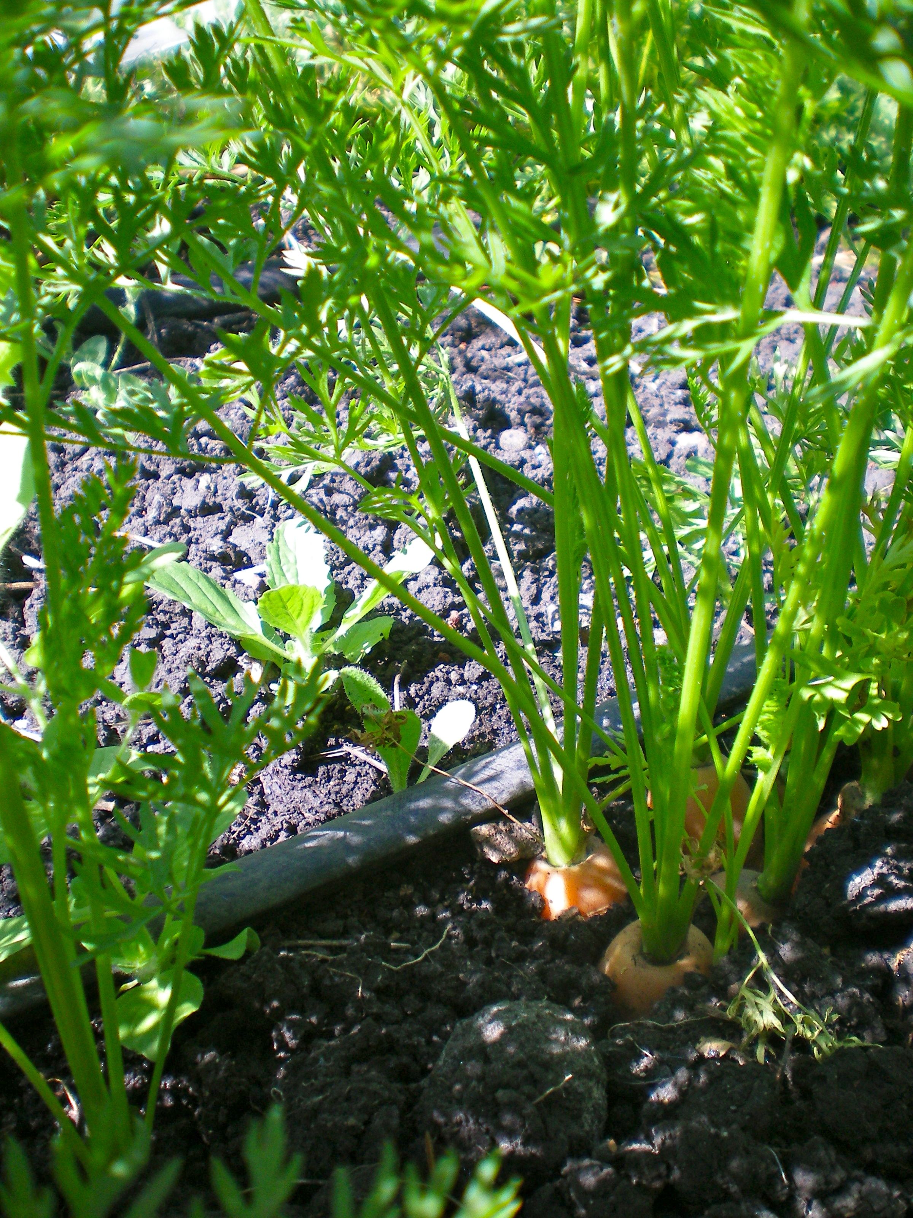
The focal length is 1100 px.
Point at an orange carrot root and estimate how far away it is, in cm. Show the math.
Pixel: (648, 973)
Opposite edges: (606, 976), (712, 950)
Apparent span = √((712 - 606)² + (976 - 950)²) = 109 px
Actual span ≈ 3.2 cm
Depth = focal length × actual span / apparent span = 1100 × 3.2 / 109 = 32.3 cm
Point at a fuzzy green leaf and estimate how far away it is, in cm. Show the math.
Pixel: (152, 1011)
Opposite edges: (121, 1039), (198, 977)
Apparent span = √((198 - 121)² + (1039 - 977)²) = 99 px
Actual span ≈ 2.6 cm
Depth = focal length × actual span / apparent span = 1100 × 2.6 / 99 = 28.9 cm
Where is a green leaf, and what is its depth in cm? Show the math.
Pixel: (212, 603)
Opposite edges: (159, 569), (284, 652)
Apparent span = √((284 - 159)² + (652 - 569)²) = 150 px
Actual span ≈ 5.6 cm
Depth = focal length × actual span / apparent span = 1100 × 5.6 / 150 = 41.1 cm
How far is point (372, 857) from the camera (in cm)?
35.8
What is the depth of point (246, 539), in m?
0.52
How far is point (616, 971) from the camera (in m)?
0.33
